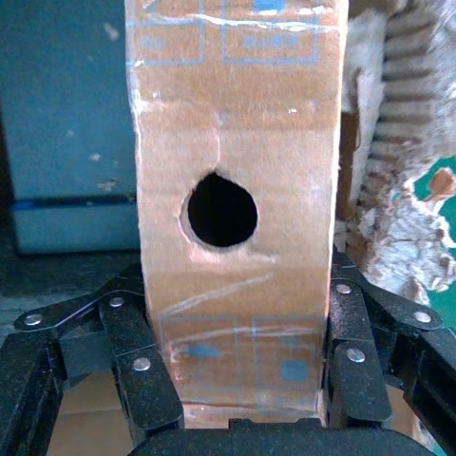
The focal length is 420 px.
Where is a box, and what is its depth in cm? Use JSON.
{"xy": [236, 61], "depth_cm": 9.2}
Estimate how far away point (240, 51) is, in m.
0.09
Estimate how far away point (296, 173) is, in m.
0.10
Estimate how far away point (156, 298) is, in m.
0.11
